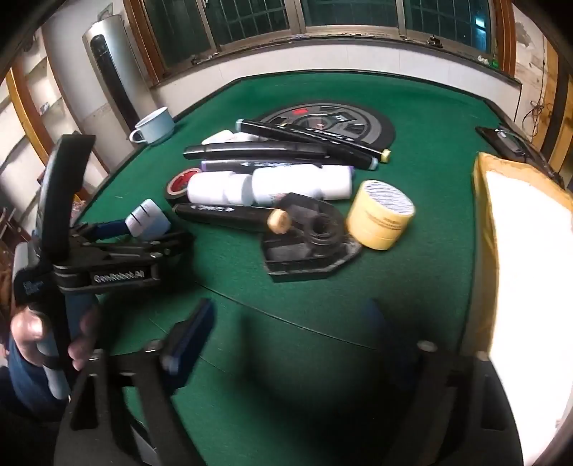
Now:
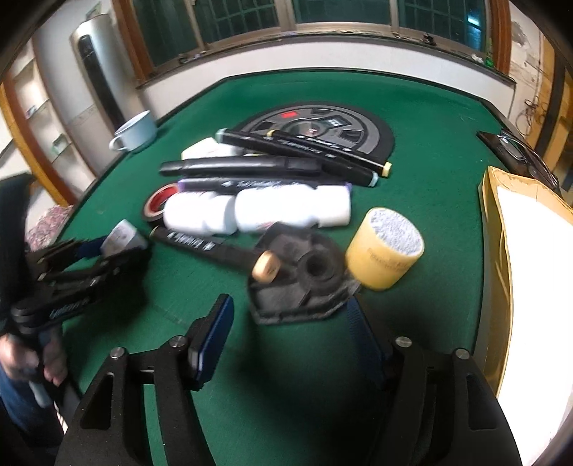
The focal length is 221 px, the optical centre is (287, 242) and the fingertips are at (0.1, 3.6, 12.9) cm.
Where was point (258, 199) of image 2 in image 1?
[272, 175]
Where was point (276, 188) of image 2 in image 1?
[287, 166]
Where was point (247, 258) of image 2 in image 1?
[262, 214]
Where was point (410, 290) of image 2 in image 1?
[405, 253]
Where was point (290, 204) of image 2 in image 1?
[299, 181]
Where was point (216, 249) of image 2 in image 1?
[235, 211]
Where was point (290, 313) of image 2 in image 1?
[296, 266]
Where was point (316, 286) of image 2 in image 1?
[320, 243]
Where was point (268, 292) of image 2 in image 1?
[278, 250]
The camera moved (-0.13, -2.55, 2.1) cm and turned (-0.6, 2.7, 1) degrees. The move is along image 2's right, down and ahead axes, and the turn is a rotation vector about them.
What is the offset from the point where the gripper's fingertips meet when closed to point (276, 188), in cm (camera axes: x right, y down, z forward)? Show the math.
In image 1: (287, 166)
Lens distortion: small
With the camera's turn undone = (287, 166) rotated by (0.6, -2.7, -1) degrees = (275, 163)
Disparity in y = 163 − 188 = -25 px
Pixels from centre = 163 − 242 = -79 px
Depth = (focal length × move down − pixels from centre × move ahead) / disparity = (221 × (-2.55) − (-79) × 2.1) / (-25) = (-563.55 − (-165.9)) / (-25) = -397.65 / (-25) = 15.9 cm
Right of the camera = (x − centre x) × depth / focal length = (276 − 287) × 15.9 / 221 = -0.8 cm
Down from the camera = (y − centre y) × depth / focal length = (188 − 242) × 15.9 / 221 = -3.9 cm
Offset = (right, down, depth) − fingertips = (-0.8, -3.9, 15.9) − (0.1, 3.6, 12.9) = (-0.9, -7.5, 3.0) cm
Is that point where the fingertips would close? no
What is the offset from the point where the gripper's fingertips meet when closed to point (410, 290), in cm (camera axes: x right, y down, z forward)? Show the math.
In image 1: (405, 253)
Lens distortion: too large to triangulate
Estimated depth ≈ 12.5 cm
Right of the camera ≈ 8.0 cm
Down from the camera ≈ 3.1 cm
Offset = (right, down, depth) − fingertips = (8.0, 3.1, 12.5) − (0.1, 3.6, 12.9) = (7.9, -0.5, -0.4) cm
Is that point where the fingertips would close? no
